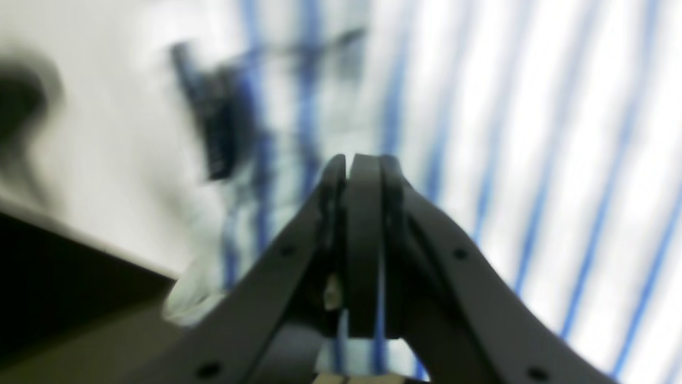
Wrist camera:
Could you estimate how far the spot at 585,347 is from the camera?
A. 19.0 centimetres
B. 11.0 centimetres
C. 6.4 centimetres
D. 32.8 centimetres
A.
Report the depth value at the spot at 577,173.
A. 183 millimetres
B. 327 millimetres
A.
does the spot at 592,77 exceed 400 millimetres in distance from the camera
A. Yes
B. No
B.
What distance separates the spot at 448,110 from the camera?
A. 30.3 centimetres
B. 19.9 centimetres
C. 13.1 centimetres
B.
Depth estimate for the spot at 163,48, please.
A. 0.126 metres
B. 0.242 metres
B.
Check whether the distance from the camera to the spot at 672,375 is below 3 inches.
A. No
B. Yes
A.
